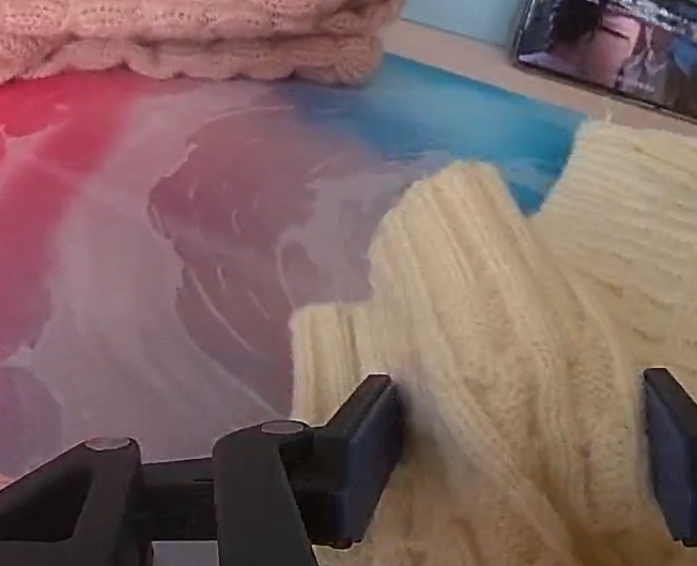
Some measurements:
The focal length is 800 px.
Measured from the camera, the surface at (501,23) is 455 millimeters away.
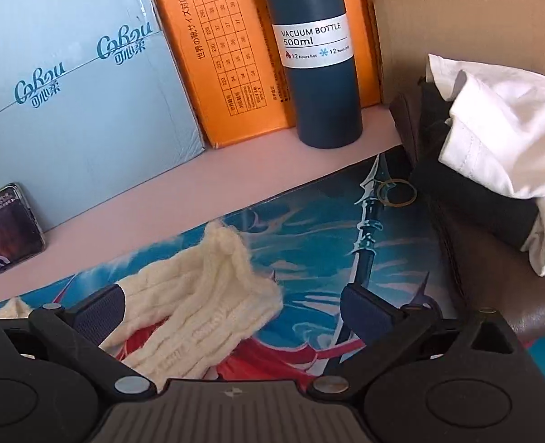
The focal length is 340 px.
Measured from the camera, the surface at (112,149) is 296 millimeters away.
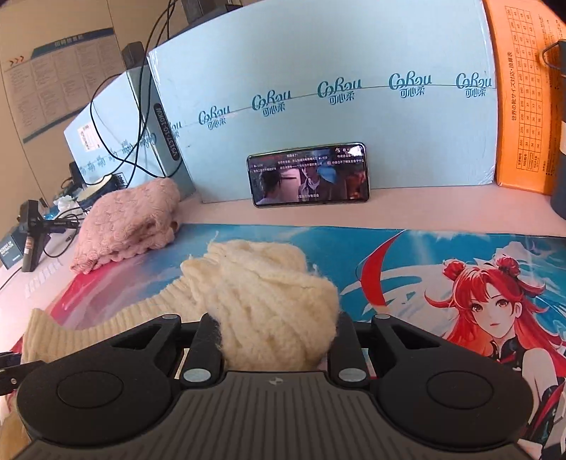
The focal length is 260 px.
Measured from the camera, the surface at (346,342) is 72 millimeters away.
